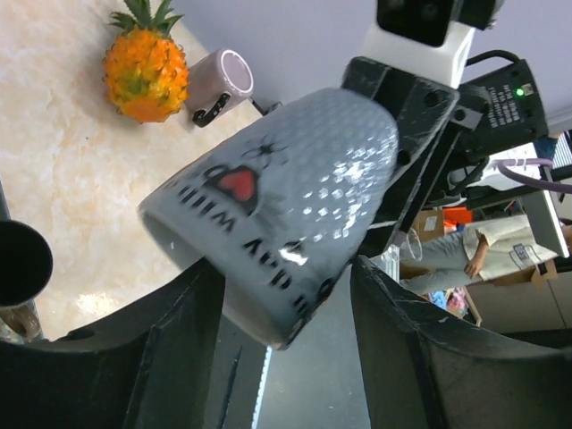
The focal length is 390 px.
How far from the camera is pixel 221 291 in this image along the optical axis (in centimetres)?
13.6

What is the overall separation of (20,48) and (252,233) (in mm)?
459

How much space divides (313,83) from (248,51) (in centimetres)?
14.3

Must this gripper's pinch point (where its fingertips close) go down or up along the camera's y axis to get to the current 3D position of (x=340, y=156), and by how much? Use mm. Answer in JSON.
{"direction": "up", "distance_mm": 39}

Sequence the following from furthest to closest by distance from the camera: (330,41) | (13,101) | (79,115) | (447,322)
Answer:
(330,41) → (79,115) → (13,101) → (447,322)

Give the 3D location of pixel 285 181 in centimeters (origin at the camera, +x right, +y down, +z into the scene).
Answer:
(0.0, -1.0, 12.2)

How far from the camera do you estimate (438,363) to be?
0.200 feet

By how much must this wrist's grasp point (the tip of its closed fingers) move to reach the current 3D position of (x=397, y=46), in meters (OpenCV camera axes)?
(0.061, -0.111, 0.059)

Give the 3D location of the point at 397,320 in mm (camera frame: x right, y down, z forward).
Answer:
(24, 23, 84)

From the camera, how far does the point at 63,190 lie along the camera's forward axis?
42.2cm

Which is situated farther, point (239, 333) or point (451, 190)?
point (239, 333)

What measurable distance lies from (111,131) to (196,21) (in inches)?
13.47

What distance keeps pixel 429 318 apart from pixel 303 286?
4.2 cm

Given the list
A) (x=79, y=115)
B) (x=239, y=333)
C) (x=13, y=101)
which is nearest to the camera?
(x=13, y=101)

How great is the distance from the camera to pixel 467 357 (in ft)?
0.172

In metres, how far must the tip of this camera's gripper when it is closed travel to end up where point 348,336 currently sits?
0.720

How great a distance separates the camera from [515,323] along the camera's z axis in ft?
12.743

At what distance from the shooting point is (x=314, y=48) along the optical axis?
72.2cm

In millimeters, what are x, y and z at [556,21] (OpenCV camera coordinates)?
(438, -312, 619)

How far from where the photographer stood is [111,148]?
482mm

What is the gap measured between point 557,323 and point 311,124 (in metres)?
4.554

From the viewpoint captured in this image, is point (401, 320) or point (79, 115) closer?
point (401, 320)

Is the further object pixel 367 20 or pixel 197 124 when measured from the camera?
pixel 367 20

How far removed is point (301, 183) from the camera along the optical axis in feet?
0.406

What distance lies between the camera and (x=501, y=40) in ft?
2.157

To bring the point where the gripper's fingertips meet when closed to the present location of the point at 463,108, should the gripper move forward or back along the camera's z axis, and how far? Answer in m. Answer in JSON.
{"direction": "forward", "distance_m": 0.059}

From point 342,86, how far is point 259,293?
14.0 centimetres
